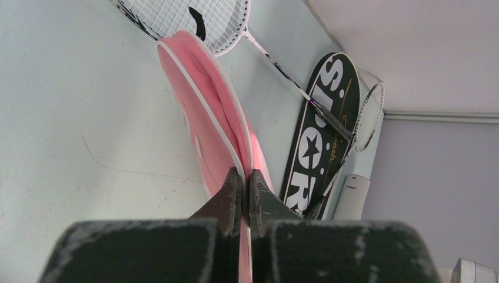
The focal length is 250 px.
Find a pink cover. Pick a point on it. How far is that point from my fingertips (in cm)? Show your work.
Where the fingertips would meet: pixel (247, 172), depth ≈ 14.9 cm
Pink cover: pixel (224, 141), depth ≈ 13.2 cm
Ahead = object depth − fingertip depth = 13.2 − 14.9 = -1.7 cm
Right of the fingertips ≈ -1.2 cm
Down from the fingertips ≈ -1.8 cm
Total distance = √(ahead² + right² + down²) = √((-1.7)² + (-1.2)² + (-1.8)²) = 2.8 cm
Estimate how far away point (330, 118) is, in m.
0.58
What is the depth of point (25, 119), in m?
0.23
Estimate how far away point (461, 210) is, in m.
0.77
